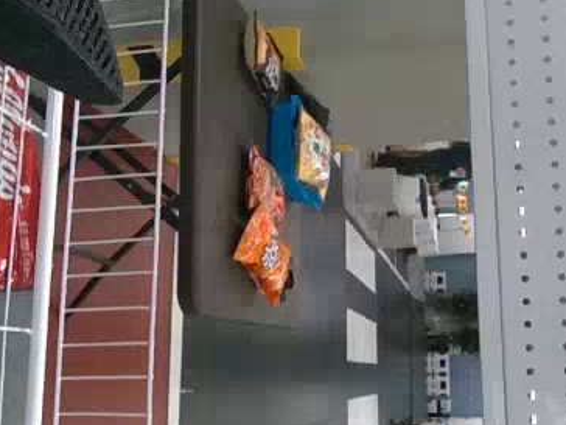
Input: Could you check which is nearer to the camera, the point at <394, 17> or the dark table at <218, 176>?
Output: For the point at <394, 17> versus the dark table at <218, 176>, closer to the camera is the dark table at <218, 176>.
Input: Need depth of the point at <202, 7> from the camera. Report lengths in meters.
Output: From the lens, the point at <202, 7> is about 1.363 m away.
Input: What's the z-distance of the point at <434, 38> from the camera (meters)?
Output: The point at <434, 38> appears at a camera distance of 1.754 m.
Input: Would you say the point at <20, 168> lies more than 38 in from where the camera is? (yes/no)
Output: No.
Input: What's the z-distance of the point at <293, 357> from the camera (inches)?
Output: From the lens, the point at <293, 357> is about 169.5 in away.
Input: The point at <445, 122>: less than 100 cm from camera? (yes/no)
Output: No.
